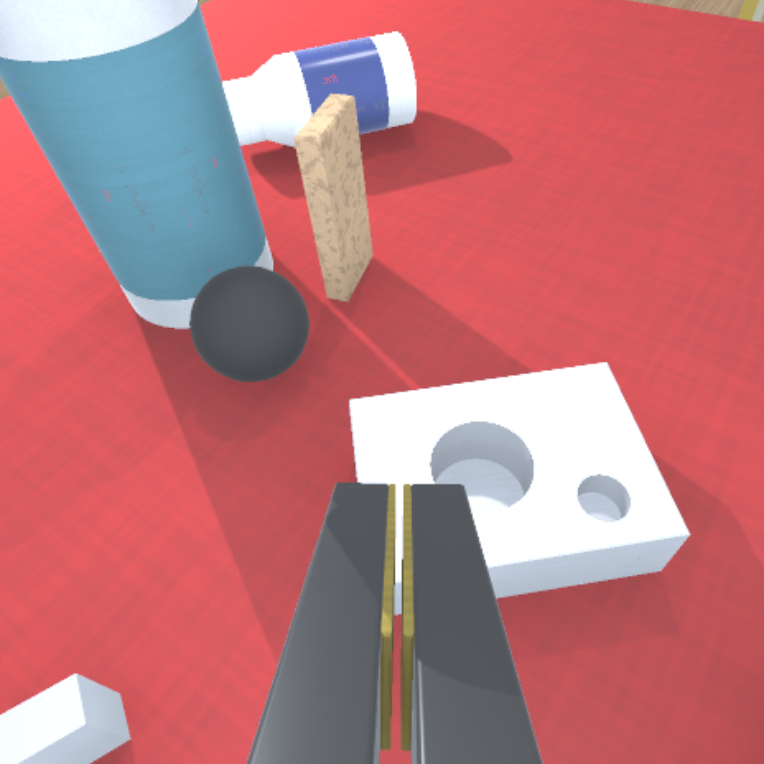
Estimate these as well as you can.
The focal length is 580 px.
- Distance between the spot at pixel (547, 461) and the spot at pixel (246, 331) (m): 0.098
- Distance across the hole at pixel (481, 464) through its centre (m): 0.028
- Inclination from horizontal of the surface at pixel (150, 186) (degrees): 90
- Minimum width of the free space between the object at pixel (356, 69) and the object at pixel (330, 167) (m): 0.079
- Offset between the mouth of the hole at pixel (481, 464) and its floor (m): 0.021
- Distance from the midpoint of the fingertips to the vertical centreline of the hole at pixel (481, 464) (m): 0.046
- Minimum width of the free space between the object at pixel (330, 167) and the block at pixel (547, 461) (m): 0.067
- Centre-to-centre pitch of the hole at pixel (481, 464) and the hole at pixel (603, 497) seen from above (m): 0.032
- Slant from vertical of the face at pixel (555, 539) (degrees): 90
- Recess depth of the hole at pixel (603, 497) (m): 0.010
